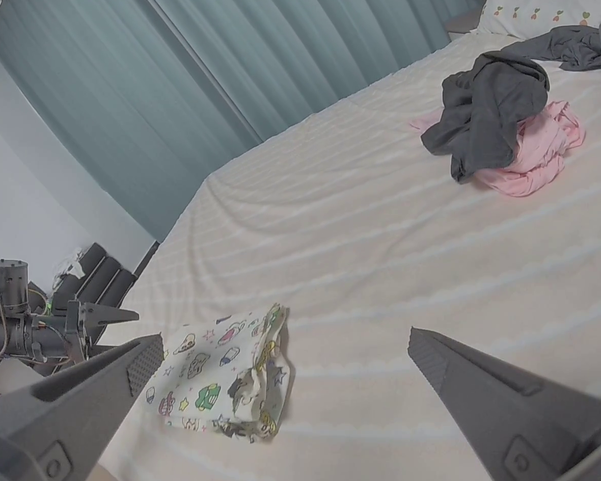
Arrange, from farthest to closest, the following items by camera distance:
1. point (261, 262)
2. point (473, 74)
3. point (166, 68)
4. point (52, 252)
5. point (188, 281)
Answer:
point (52, 252), point (166, 68), point (188, 281), point (261, 262), point (473, 74)

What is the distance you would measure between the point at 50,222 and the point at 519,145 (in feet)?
9.237

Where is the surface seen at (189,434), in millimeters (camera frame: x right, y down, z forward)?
(-170, 318, 356)

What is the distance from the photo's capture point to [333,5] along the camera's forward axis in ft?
3.449

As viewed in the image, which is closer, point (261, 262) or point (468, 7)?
point (261, 262)

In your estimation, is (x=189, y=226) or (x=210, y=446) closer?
(x=210, y=446)

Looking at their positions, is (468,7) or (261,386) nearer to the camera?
(261,386)

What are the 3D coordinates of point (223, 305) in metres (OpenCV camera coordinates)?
(-0.166, 0.145, 0.563)

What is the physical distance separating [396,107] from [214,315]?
78.8 centimetres

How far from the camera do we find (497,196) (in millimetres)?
357

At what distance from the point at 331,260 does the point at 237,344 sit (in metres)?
0.219

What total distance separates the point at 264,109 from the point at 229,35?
50.0 centimetres

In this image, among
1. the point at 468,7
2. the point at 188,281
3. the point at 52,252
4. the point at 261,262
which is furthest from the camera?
the point at 52,252

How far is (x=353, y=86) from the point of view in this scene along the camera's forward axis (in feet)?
4.479

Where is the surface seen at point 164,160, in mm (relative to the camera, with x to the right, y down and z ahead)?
(-1073, -614, 1849)

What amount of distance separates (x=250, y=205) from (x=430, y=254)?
0.622m

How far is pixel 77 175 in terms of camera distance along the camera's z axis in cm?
188.6

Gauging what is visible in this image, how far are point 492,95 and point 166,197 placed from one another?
2332 millimetres

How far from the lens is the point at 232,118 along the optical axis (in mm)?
1574

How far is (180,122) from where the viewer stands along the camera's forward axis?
161.3 centimetres

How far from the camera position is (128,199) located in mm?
2180

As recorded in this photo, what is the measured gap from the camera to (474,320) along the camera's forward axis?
10.83 inches

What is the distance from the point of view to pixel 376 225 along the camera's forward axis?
0.476 m
